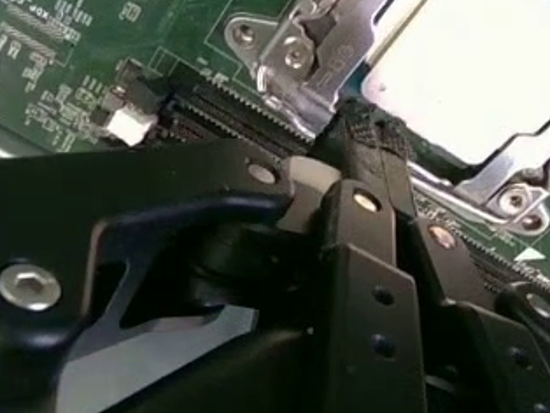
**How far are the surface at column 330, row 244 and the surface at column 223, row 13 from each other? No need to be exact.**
about 3 inches

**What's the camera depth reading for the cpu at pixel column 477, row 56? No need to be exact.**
about 6 inches

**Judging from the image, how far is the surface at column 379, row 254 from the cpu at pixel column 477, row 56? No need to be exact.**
about 3 inches

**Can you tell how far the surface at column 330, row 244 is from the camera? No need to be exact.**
about 4 inches

